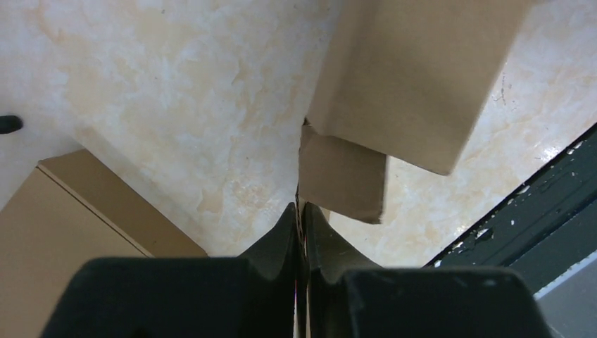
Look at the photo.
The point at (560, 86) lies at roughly 299 millimeters from the camera.
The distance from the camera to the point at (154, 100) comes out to 319 millimeters.
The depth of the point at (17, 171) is 349 millimeters.
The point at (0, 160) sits 346 millimeters from the camera.
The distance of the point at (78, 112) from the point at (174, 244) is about 177 millimeters.
